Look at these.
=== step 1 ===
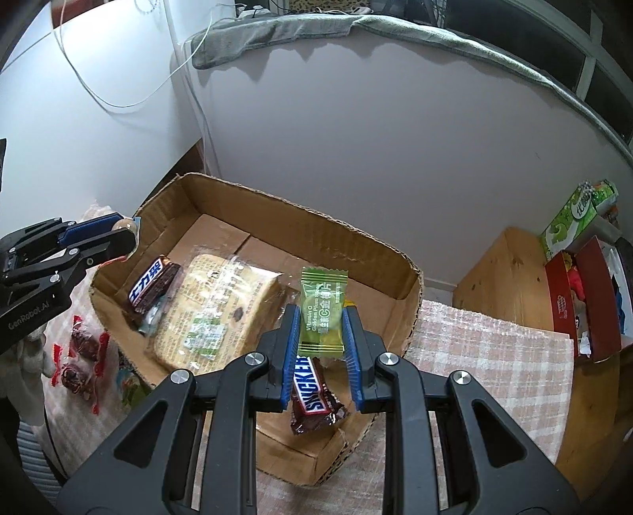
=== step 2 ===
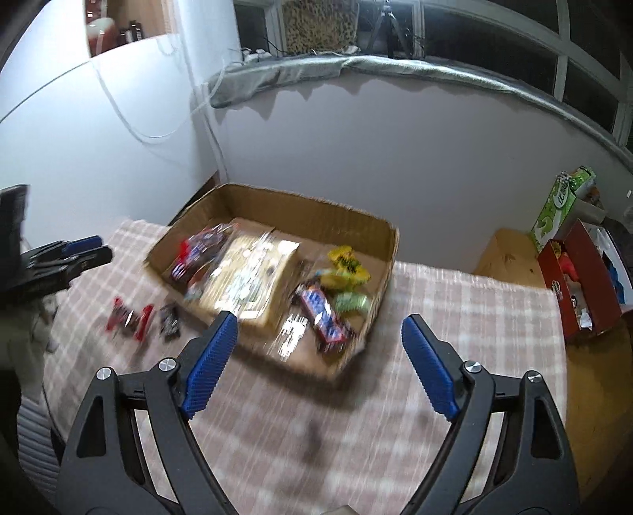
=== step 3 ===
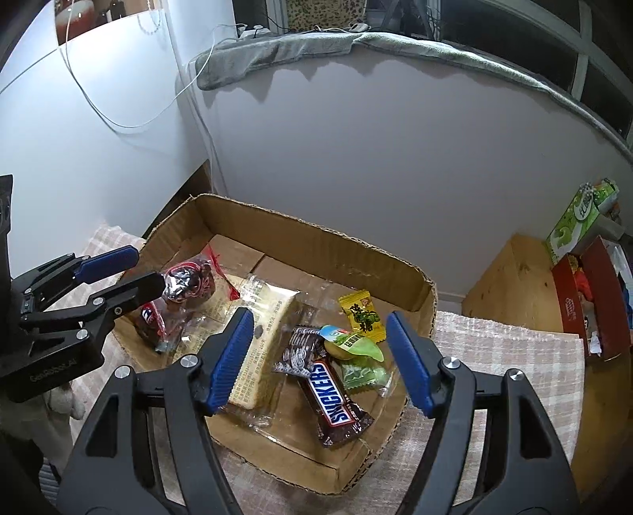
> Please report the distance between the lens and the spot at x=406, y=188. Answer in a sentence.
The z-distance from the camera to the spot at x=406, y=188 is 58.0 cm.
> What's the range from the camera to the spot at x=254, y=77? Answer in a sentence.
The spot at x=254, y=77 appears at a camera distance of 44.8 cm.
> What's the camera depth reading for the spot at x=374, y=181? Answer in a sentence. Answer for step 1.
Relative to the camera, the spot at x=374, y=181 sits at a depth of 61.4 cm.
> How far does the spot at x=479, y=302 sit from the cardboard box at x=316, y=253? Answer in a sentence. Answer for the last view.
The real-world distance between the cardboard box at x=316, y=253 and the spot at x=479, y=302 is approximately 76.4 cm.
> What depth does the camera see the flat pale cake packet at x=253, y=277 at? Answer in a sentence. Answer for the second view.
Measured from the camera, the flat pale cake packet at x=253, y=277 is 24.3 cm away.
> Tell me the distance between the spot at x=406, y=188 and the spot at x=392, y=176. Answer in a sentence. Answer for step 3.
A straight line from the spot at x=406, y=188 to the spot at x=392, y=176 would be 5.2 cm long.
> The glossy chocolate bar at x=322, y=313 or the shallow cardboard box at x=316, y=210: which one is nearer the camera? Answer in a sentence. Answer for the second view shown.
Comparing the glossy chocolate bar at x=322, y=313 with the shallow cardboard box at x=316, y=210, the nearer to the camera is the glossy chocolate bar.
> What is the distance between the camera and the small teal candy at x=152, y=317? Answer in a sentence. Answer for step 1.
The estimated depth of the small teal candy at x=152, y=317 from the camera is 19.2 cm.
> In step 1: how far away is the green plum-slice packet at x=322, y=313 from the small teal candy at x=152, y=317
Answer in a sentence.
Taking depth into account, the small teal candy at x=152, y=317 and the green plum-slice packet at x=322, y=313 are 18.0 cm apart.
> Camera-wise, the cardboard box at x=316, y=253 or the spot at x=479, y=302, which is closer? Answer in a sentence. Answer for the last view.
Depth-wise, of the cardboard box at x=316, y=253 and the spot at x=479, y=302, the nearer is the cardboard box at x=316, y=253.
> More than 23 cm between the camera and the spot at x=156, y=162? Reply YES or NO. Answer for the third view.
YES
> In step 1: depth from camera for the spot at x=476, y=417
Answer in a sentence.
Relative to the camera, the spot at x=476, y=417 sits at a depth of 4.6 cm.
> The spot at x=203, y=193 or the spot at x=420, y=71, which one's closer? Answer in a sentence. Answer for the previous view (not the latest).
Comparing the spot at x=420, y=71 with the spot at x=203, y=193, the nearer to the camera is the spot at x=420, y=71.
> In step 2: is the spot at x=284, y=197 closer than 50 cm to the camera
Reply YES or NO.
YES
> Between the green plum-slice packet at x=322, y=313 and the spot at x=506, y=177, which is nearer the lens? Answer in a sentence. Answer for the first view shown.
Of the spot at x=506, y=177 and the green plum-slice packet at x=322, y=313, the camera is closer to the green plum-slice packet at x=322, y=313.
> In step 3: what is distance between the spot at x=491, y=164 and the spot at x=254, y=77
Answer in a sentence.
The real-world distance between the spot at x=491, y=164 and the spot at x=254, y=77 is approximately 58.8 cm.
